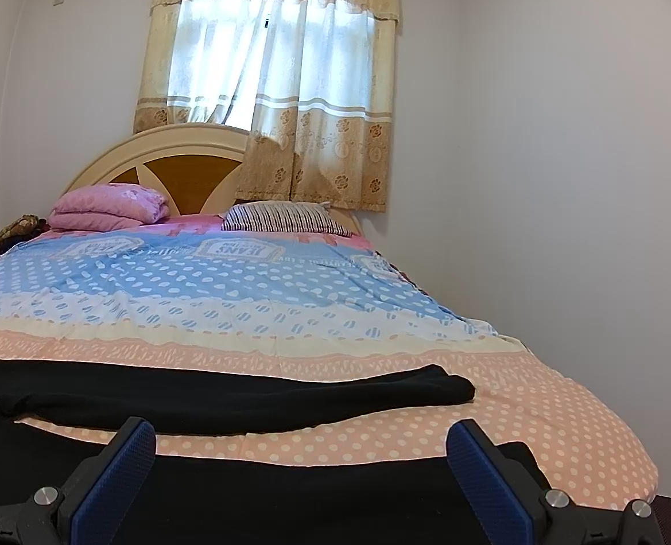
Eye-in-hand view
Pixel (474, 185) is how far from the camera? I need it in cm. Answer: 189.3 centimeters.
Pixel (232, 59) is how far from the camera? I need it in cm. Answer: 168.2 centimeters.
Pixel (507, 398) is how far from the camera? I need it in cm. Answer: 38.7 centimeters.
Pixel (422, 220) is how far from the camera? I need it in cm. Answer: 216.1 centimeters.
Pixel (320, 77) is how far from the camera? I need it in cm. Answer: 177.9 centimeters.
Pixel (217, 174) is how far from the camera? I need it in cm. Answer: 183.2 centimeters.
